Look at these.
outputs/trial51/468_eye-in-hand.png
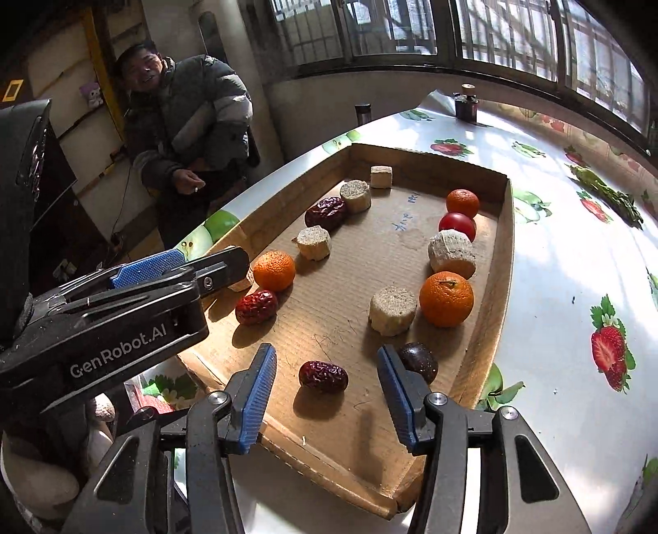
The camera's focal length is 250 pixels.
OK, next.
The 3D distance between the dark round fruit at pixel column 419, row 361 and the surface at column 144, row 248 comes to 67 inches.
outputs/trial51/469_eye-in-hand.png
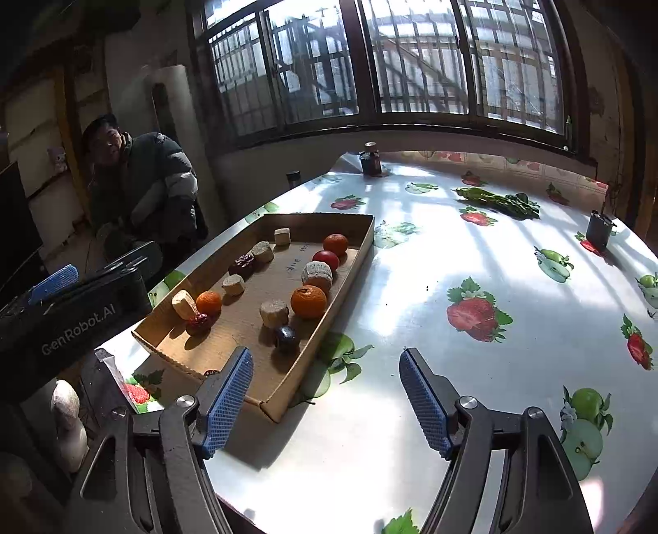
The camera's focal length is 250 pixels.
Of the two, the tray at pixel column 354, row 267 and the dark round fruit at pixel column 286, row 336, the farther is the tray.
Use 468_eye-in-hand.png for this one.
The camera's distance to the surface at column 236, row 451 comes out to 2 inches.
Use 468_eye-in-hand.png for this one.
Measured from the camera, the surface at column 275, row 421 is 5 inches away.
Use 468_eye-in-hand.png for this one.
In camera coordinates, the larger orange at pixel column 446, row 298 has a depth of 5 inches.
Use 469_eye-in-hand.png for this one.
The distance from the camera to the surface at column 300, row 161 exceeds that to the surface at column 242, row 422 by 52 inches.
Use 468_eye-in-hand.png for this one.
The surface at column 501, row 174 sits 8 inches from the camera.
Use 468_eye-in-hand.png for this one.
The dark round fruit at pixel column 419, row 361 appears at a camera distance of 5 inches.
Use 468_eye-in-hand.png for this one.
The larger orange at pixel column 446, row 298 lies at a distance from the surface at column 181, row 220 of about 36 inches.
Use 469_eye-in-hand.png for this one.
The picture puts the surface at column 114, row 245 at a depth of 30 inches.
